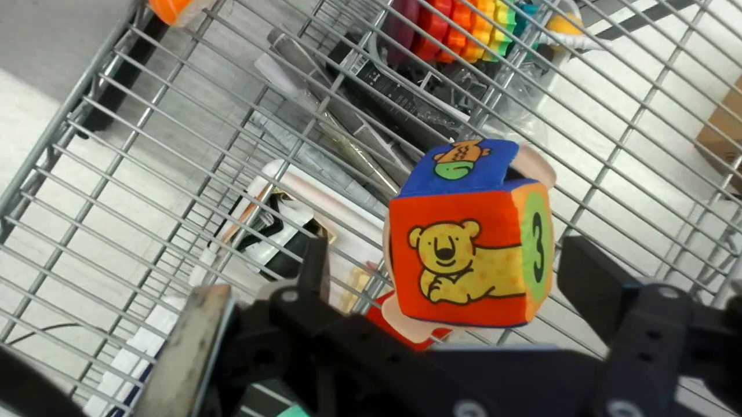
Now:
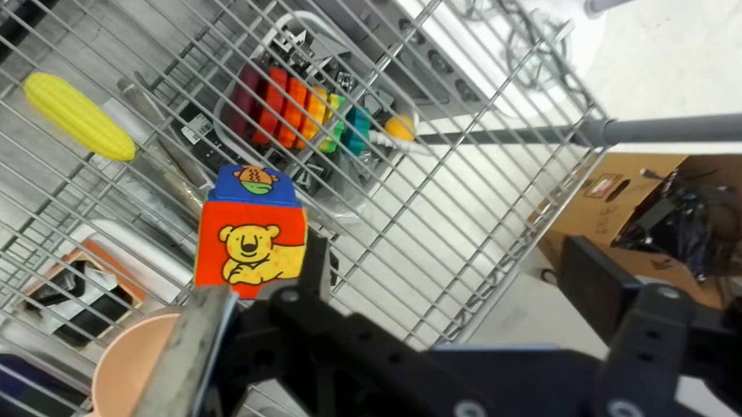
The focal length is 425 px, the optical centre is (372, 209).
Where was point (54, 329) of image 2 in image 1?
[258, 271]
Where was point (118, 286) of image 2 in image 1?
[312, 219]
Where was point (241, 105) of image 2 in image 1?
[399, 24]
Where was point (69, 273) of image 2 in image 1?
[264, 212]
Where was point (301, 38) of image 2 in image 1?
out of view
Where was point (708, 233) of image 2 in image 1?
out of view
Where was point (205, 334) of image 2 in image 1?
on the gripper
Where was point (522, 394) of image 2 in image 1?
on the gripper
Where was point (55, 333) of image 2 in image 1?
[259, 273]
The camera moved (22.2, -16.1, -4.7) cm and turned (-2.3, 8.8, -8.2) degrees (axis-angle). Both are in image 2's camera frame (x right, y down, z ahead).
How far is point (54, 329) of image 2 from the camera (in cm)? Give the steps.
Same point in image 1: (258, 271)
Lens distortion: small
Without the rotation = (258, 271) rotated by (2.3, -8.8, 8.2) degrees = (178, 234)
Disparity in x = 178 − 54 = 124 px
Pixels from centre = 178 − 372 = -194 px
Depth = (focal length × move right − pixels from centre × move ahead) / disparity = (425 × 22.2 − (-194) × (-4.7)) / 124 = (9435 − 911.8) / 124 = 8523.2 / 124 = 68.7 cm
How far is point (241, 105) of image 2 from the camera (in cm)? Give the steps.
Same point in image 1: (399, 24)
Lens distortion: small
Without the rotation = (399, 24) rotated by (2.3, -8.8, 8.2) degrees = (362, 5)
Disparity in x = 362 − 241 = 121 px
Pixels from centre = 362 − 372 = -10 px
Depth = (focal length × move right − pixels from centre × move ahead) / disparity = (425 × 22.2 − (-10) × (-4.7)) / 121 = (9435 − 47) / 121 = 9388 / 121 = 77.6 cm
